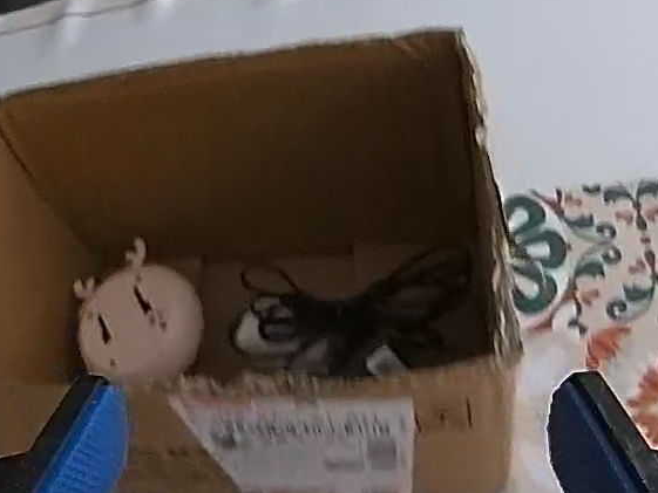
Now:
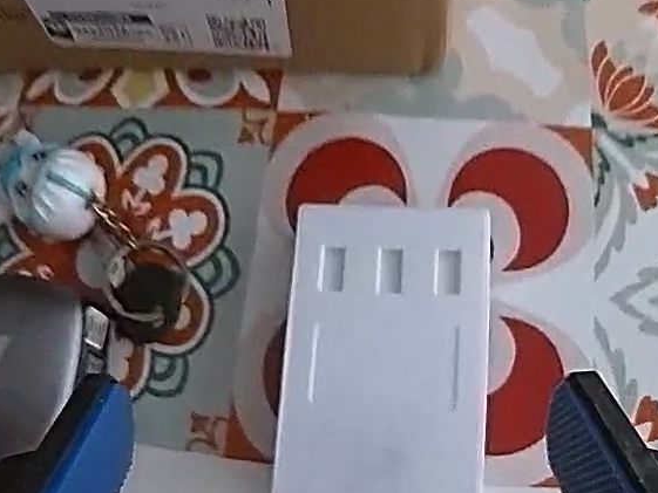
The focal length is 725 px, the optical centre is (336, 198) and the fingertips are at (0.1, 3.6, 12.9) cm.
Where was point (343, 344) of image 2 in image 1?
out of view
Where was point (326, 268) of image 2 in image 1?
out of view
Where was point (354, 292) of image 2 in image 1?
out of view
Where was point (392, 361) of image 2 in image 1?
out of view
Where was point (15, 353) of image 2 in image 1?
out of view
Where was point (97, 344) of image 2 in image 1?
out of view
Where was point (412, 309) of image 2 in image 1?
out of view
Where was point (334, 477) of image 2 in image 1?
out of view
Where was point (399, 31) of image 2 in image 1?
[480, 477]
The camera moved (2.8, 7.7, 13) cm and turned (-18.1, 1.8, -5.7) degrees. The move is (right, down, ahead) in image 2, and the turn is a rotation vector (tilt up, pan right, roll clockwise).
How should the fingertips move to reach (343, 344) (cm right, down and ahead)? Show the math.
Match in image 1: out of view, so can't triangulate
Depth by eye: about 16.8 cm
Right of the camera = (x - centre x) * depth / focal length = (343 - 336) * 16.8 / 725 = 0.2 cm
Down from the camera = (y - centre y) * depth / focal length = (344 - 198) * 16.8 / 725 = 3.4 cm
Offset = (right, down, depth) - fingertips = (0.2, 3.4, 16.8) - (0.1, 3.6, 12.9) = (0.1, -0.2, 3.9) cm
Between the fingers? no
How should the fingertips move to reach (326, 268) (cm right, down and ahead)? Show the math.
Match in image 1: out of view, so can't triangulate
Depth by eye: about 17.6 cm
Right of the camera = (x - centre x) * depth / focal length = (326 - 336) * 17.6 / 725 = -0.2 cm
Down from the camera = (y - centre y) * depth / focal length = (268 - 198) * 17.6 / 725 = 1.7 cm
Offset = (right, down, depth) - fingertips = (-0.2, 1.7, 17.6) - (0.1, 3.6, 12.9) = (-0.3, -1.9, 4.7) cm
Between the fingers? no
